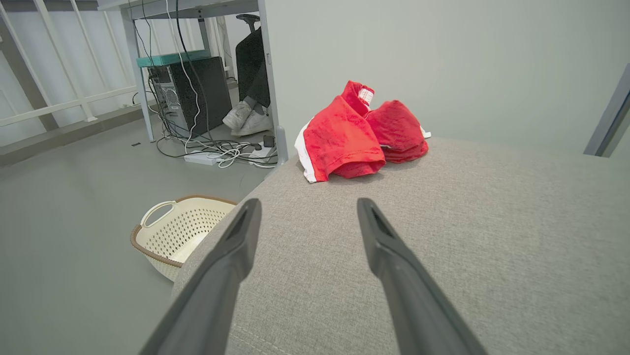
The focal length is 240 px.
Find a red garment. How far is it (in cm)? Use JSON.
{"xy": [392, 121], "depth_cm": 33.1}
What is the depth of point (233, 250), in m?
0.077
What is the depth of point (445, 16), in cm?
58.3
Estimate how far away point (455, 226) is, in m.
0.255
